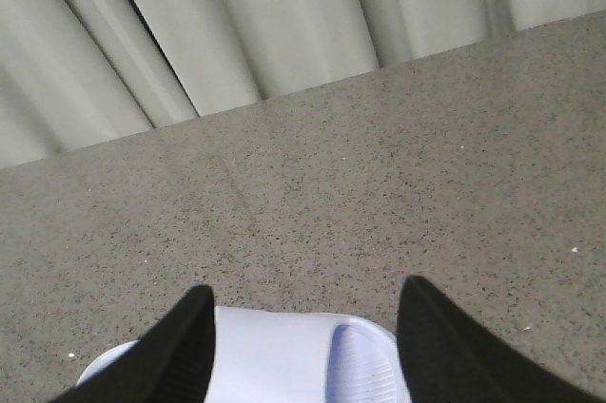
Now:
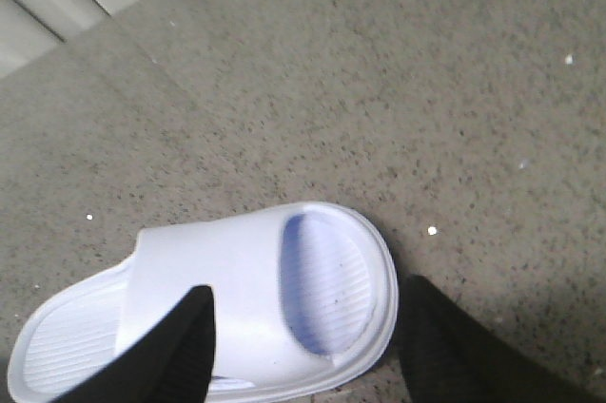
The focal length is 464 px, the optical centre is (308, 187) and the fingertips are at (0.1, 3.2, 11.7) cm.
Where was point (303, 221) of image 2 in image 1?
[346, 331]
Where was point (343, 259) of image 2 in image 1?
[376, 371]
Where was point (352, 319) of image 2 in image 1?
out of view
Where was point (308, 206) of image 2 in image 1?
[353, 319]
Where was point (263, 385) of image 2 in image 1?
out of view
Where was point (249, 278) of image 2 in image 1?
[302, 368]
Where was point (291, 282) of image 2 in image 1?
[330, 381]
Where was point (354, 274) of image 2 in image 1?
[383, 385]
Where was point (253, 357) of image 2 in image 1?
out of view
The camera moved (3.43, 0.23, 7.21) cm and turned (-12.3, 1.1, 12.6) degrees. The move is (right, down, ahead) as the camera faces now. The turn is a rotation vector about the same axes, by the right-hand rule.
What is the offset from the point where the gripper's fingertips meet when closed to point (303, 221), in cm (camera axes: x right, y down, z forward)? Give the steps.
In image 1: (346, 331)
Lens distortion: small
Without the rotation = (346, 331) rotated by (12.3, -1.1, -12.6) degrees = (354, 218)
Disparity in x = 354 - 303 = 51 px
Pixels from centre = 354 - 308 = 46 px
Depth = (focal length * move right - pixels from centre * move ahead) / disparity = (464 * 3.43 - 46 * 7.21) / 51 = (1591.52 - 331.66) / 51 = 1259.86 / 51 = 24.7 cm
Right of the camera = (x - centre x) * depth / focal length = (303 - 308) * 24.7 / 464 = -0.3 cm
Down from the camera = (y - centre y) * depth / focal length = (221 - 187) * 24.7 / 464 = 1.8 cm
From the fingertips = (right, down, depth) - fingertips = (-0.3, 1.8, 24.7) - (0.1, 3.2, 11.7) = (-0.4, -1.4, 13.0) cm
Would the fingertips close on that exact spot? no
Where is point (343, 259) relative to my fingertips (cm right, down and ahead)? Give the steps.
In image 1: (376, 371)
Lens distortion: small
Without the rotation = (376, 371) rotated by (12.3, -1.1, -12.6) degrees = (389, 247)
Disparity in x = 389 - 343 = 46 px
Pixels from centre = 389 - 308 = 81 px
Depth = (focal length * move right - pixels from centre * move ahead) / disparity = (464 * 3.43 - 81 * 7.21) / 46 = (1591.52 - 584.01) / 46 = 1007.51 / 46 = 21.9 cm
Right of the camera = (x - centre x) * depth / focal length = (343 - 308) * 21.9 / 464 = 1.7 cm
Down from the camera = (y - centre y) * depth / focal length = (259 - 187) * 21.9 / 464 = 3.4 cm
From the fingertips = (right, down, depth) - fingertips = (1.7, 3.4, 21.9) - (0.1, 3.2, 11.7) = (1.6, 0.2, 10.2) cm
Would the fingertips close on that exact spot? no
